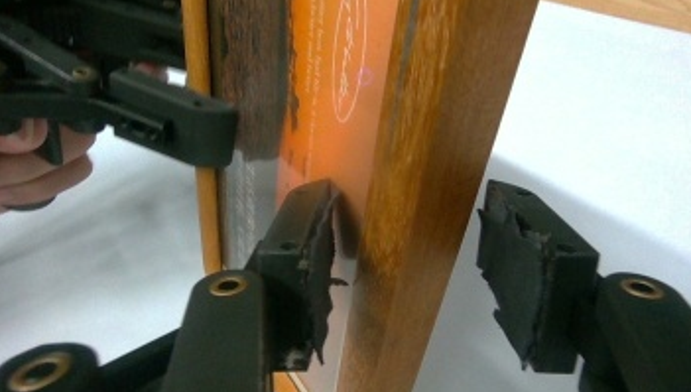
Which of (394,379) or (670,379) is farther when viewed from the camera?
(394,379)

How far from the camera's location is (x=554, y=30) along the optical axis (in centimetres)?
29.5

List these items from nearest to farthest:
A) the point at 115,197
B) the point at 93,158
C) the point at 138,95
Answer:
the point at 138,95 < the point at 115,197 < the point at 93,158

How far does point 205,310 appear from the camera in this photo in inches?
2.47

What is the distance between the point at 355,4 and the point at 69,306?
0.251m

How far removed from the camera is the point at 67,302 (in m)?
0.248

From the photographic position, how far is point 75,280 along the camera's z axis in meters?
0.258

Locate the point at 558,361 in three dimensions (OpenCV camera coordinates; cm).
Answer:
(3.8, 2.9, 7.4)

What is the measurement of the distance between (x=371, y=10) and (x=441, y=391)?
5.69 inches

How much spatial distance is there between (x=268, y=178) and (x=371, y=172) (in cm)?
5.5

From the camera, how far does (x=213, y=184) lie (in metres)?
0.176

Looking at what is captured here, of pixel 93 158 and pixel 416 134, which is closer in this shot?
pixel 416 134

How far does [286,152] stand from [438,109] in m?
0.054

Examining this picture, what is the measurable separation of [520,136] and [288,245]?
0.659ft

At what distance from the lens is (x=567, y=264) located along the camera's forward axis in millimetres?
69

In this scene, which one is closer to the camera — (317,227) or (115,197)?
(317,227)

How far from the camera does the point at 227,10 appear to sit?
117 mm

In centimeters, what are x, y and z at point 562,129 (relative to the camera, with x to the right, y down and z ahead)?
(12.1, -3.7, 23.3)

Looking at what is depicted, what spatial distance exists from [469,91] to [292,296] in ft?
0.143

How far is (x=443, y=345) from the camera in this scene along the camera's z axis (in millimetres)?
175

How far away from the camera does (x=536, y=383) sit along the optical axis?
0.156 m

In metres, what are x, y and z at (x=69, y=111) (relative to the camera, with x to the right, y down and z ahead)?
(-0.086, -0.026, 0.137)

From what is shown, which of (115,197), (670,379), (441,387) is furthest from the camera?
(115,197)
